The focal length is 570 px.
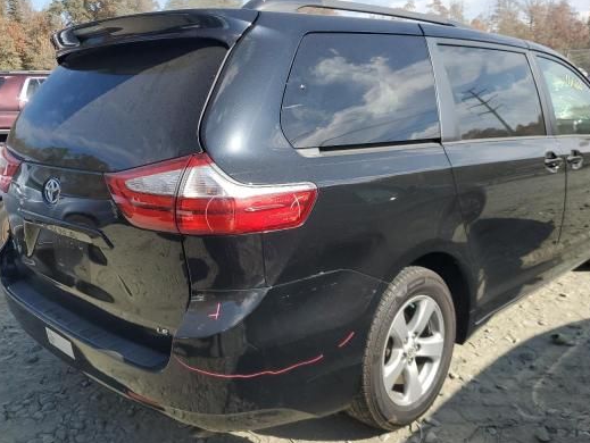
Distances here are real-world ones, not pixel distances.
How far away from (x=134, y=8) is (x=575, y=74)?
6273cm

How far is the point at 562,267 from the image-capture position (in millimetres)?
3671

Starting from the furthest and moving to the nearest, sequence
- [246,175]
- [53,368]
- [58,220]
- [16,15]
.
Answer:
[16,15] > [53,368] > [58,220] > [246,175]

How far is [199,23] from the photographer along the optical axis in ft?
6.94

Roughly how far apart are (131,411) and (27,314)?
2.34 feet

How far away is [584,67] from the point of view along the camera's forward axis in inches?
909

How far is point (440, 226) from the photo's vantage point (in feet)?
8.20

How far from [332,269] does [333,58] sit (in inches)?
33.5

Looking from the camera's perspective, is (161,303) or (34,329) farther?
(34,329)

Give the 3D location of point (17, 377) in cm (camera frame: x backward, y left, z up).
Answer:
(-318, 154, -87)

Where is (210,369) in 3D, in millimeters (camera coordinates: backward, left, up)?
(-1923, 285, -503)

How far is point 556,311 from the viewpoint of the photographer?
3854 millimetres

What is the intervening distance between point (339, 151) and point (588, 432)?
1768 mm

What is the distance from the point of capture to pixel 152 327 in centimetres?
210

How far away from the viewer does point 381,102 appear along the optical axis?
2.40 m

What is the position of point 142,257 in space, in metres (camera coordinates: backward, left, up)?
(-2.02, 0.54, -0.13)

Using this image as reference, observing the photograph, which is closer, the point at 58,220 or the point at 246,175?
the point at 246,175

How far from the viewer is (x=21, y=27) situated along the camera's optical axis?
51284 mm

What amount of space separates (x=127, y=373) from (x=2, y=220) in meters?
3.46

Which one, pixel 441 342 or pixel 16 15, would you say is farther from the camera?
pixel 16 15

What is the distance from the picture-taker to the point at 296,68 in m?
2.12

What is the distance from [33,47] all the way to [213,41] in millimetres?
53628

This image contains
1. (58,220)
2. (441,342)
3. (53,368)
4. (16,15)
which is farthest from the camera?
(16,15)
